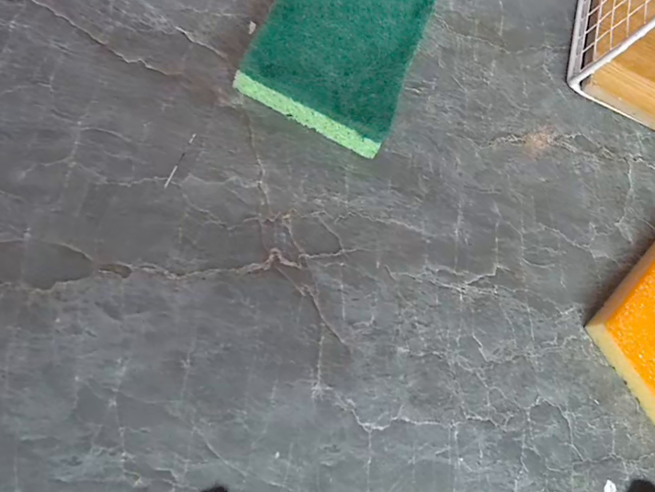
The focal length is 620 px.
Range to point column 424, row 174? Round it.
Roughly 30cm
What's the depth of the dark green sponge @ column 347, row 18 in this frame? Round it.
Roughly 28cm
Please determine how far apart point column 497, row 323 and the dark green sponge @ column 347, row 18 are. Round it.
Roughly 15cm
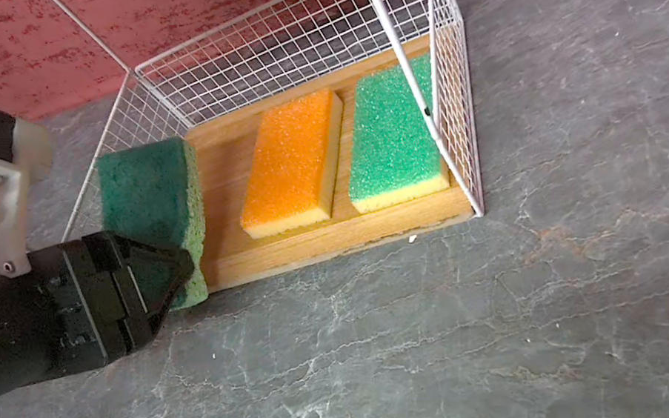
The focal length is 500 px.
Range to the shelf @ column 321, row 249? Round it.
Roughly 37cm
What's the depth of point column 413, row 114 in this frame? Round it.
Roughly 36cm
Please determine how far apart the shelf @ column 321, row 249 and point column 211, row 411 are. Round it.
Roughly 13cm
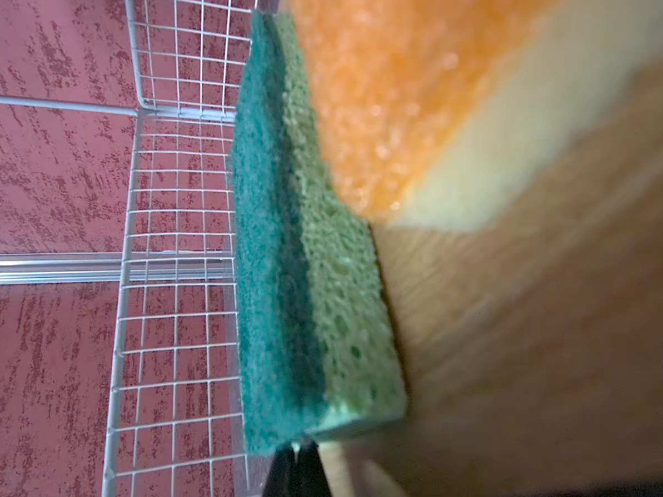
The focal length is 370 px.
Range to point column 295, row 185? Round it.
Roughly 9cm
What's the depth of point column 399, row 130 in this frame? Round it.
Roughly 5cm
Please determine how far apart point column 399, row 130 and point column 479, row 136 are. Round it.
Roughly 1cm
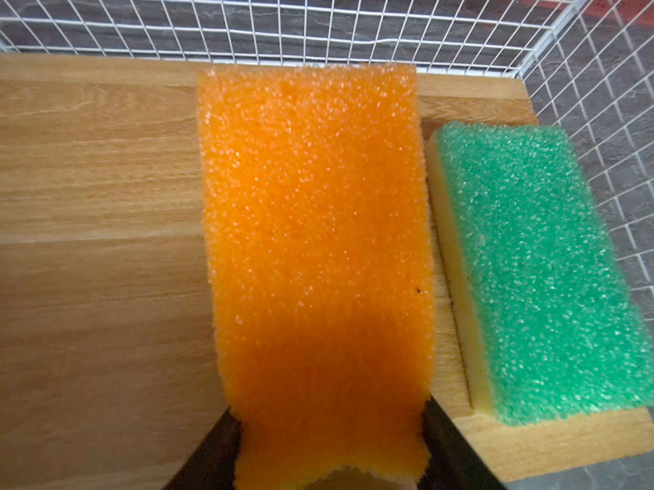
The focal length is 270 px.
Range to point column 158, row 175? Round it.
Roughly 12cm
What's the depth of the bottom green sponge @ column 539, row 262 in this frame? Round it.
Roughly 11cm
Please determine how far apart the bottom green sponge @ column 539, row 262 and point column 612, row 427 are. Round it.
Roughly 7cm
